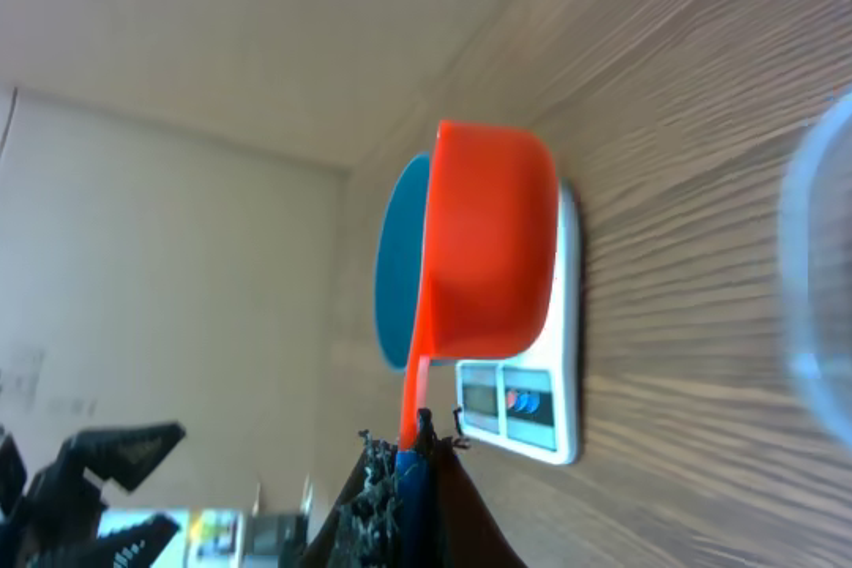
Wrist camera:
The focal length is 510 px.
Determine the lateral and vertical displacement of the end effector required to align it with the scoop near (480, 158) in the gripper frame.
1.3 centimeters to the right, 4.8 centimeters up
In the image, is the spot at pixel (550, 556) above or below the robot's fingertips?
below
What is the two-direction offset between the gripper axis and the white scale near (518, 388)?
6.7 centimeters to the right, 15.9 centimeters down
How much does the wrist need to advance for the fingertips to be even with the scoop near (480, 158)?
4.7 centimeters
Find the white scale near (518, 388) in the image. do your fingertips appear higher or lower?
lower
